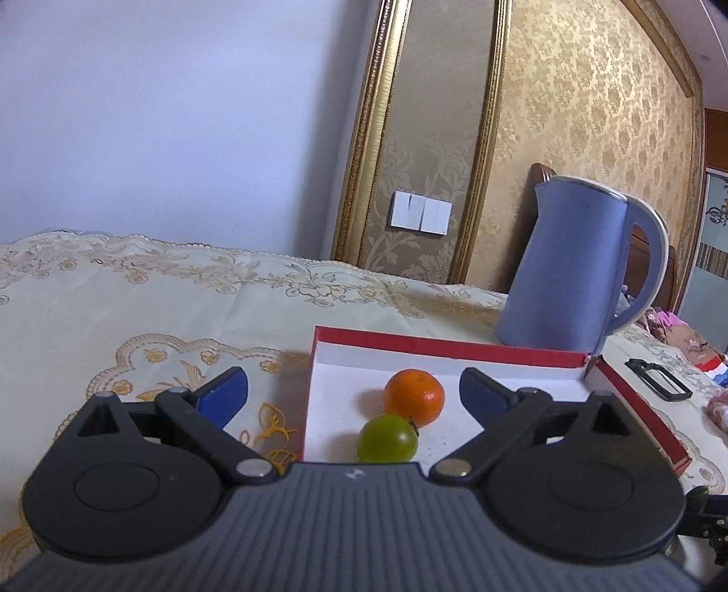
The depth of the tangerine at pixel 414,397 is 0.220m.
The camera is separated from the small green fruit at pixel 387,438 by 0.179m.
The difference in camera distance, the surface at 289,198 minus the surface at 598,219, is 0.530m.
